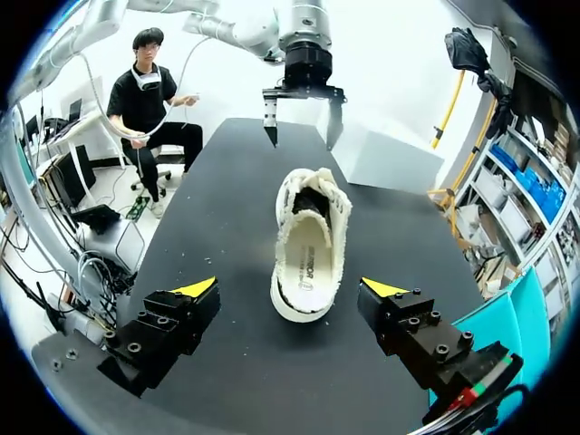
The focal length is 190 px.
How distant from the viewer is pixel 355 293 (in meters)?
0.243

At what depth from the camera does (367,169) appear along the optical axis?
0.419 meters

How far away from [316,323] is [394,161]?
0.393 m

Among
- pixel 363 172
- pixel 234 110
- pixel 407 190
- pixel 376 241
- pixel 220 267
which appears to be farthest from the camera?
pixel 234 110

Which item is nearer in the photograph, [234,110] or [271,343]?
[271,343]

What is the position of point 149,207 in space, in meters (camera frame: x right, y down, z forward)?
(-1.056, -0.052, 1.149)

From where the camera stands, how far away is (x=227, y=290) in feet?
0.713

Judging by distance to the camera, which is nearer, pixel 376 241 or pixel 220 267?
pixel 220 267

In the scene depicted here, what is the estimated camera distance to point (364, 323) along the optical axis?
0.209 metres

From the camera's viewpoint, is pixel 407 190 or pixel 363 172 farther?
pixel 407 190

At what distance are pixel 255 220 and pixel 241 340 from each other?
186 mm

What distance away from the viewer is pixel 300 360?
0.554ft

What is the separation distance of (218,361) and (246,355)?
1.25 inches

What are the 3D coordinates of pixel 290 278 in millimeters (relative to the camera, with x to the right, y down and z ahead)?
(-1, 72, 209)

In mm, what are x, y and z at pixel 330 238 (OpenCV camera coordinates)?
(50, 30, 240)

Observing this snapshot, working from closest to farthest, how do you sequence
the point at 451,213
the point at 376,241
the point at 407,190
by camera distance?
the point at 376,241 < the point at 407,190 < the point at 451,213

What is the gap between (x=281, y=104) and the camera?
1262mm

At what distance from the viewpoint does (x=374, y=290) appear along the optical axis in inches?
3.52

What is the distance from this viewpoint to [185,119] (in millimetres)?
1235

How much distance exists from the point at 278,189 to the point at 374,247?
212 millimetres

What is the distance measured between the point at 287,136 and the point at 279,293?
0.520 metres

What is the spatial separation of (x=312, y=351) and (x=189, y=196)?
320mm

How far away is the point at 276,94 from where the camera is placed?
10.14 inches
